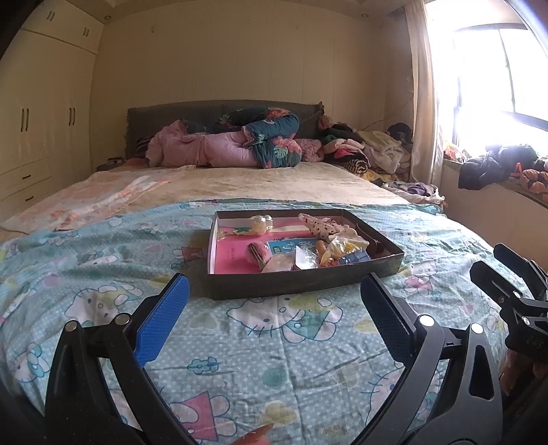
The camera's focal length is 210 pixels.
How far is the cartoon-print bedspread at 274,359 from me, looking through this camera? 17 centimetres
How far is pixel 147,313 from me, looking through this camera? 7 centimetres
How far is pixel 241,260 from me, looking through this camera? 33 centimetres
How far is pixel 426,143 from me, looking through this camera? 151 centimetres
